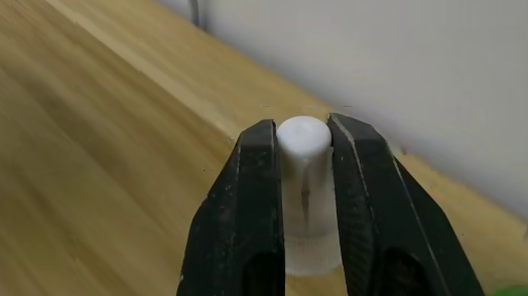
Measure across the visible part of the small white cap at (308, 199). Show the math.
Physical span ≈ 4.2 cm
Edge pixels: (303, 115), (314, 274)
Span in pixels = √((314 - 303)² + (274 - 115)²) = 159 px
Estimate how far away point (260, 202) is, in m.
0.066
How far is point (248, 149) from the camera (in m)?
0.080
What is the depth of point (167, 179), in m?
0.219
